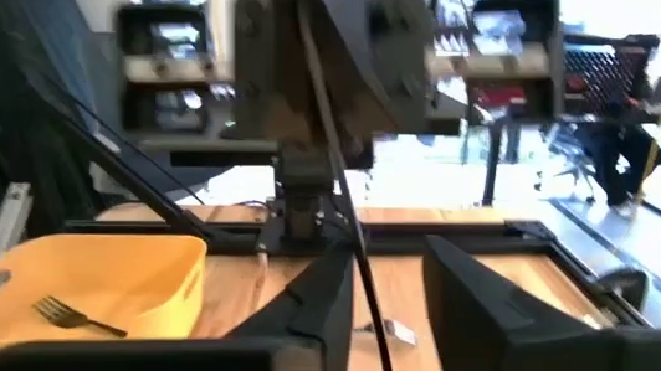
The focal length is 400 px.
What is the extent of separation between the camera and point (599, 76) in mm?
1981

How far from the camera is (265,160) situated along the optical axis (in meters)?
0.944

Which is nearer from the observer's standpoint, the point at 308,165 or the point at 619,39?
the point at 308,165

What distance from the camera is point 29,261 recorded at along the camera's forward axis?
0.450 meters

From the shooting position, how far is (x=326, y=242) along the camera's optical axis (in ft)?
1.915

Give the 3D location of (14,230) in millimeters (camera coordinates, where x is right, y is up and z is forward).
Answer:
(-406, -57, 535)

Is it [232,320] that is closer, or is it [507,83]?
[507,83]

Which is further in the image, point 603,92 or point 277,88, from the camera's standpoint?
point 603,92

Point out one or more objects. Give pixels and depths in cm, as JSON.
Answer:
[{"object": "yellow bin", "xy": [71, 272], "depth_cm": 48.0}, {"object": "dark fork", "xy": [71, 318], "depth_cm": 45.3}]

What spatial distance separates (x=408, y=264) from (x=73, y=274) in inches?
16.41

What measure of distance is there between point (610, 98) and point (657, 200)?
1497 mm

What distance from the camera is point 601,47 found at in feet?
6.384

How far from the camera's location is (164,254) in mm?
474

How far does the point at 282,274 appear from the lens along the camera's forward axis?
543 mm

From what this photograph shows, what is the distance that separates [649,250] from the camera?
2355mm

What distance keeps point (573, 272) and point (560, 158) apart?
126.09 inches

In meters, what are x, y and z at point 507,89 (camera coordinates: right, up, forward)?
(0.076, 0.041, 0.170)

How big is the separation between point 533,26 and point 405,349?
0.341 m
